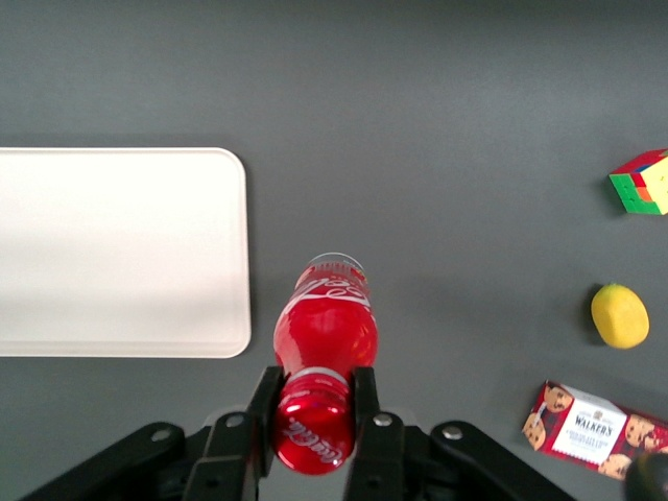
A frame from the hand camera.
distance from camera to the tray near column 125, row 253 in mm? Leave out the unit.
511
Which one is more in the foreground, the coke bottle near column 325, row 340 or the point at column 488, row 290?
coke bottle near column 325, row 340
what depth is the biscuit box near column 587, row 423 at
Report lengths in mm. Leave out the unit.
508
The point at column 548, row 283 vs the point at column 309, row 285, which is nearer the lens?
point at column 309, row 285
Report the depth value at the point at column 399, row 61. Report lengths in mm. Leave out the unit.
483
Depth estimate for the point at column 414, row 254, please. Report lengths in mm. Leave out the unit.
516
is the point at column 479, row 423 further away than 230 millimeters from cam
yes
